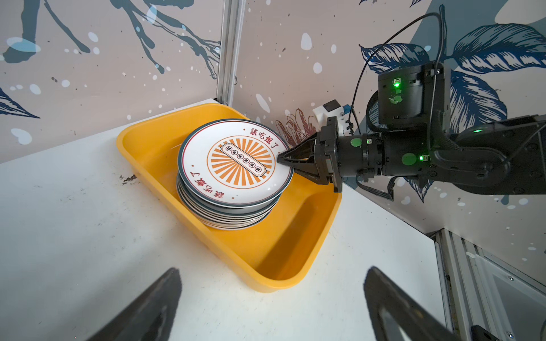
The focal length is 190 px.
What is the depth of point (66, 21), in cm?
29.7
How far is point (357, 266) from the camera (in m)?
0.344
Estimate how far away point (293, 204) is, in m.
0.401
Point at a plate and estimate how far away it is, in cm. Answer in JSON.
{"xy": [230, 169], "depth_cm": 30.7}
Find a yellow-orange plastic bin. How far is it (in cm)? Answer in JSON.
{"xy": [270, 252], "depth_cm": 31.5}
